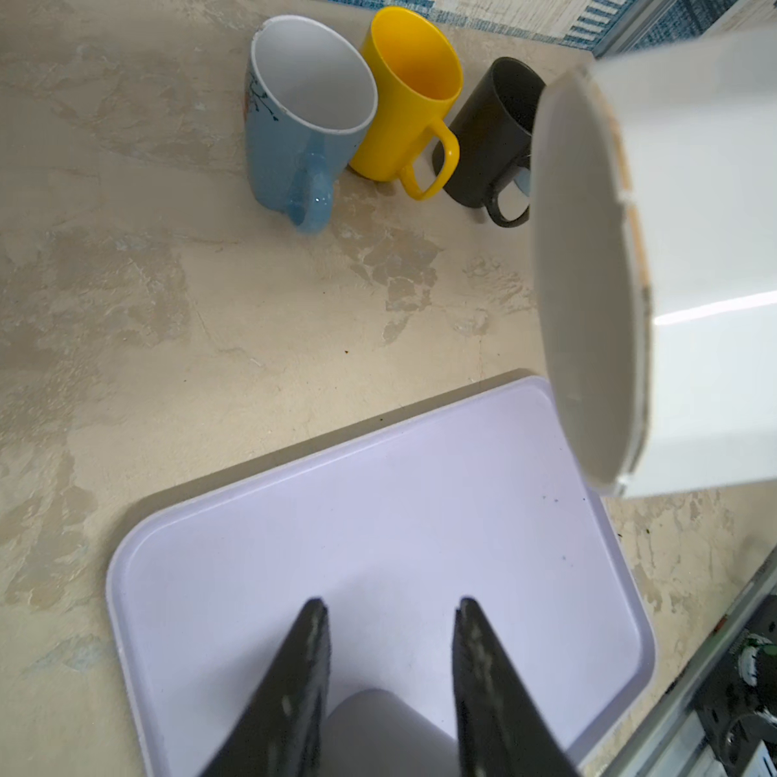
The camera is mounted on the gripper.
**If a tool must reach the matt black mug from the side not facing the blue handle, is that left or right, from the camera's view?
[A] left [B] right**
B

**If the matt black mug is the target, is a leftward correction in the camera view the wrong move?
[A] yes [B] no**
A

